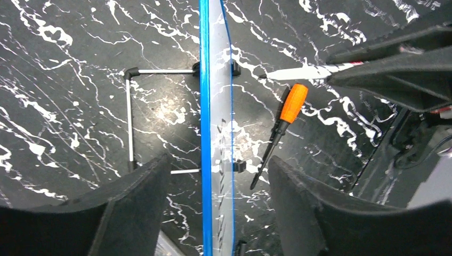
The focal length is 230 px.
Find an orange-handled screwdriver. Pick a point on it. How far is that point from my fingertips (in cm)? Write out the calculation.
Where the fingertips would meet: pixel (218, 157), depth ≈ 14.9 cm
Orange-handled screwdriver: pixel (296, 98), depth ≈ 35.8 cm
Ahead = object depth - fingertip depth = 35.8 - 14.9 = 20.9 cm
Right of the fingertips ≈ 11.8 cm
Down from the fingertips ≈ -6.6 cm
Distance = √(ahead² + right² + down²) = √(20.9² + 11.8² + (-6.6)²) = 24.9 cm
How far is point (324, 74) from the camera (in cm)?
17.6
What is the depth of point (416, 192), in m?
0.44
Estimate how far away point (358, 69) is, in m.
0.16
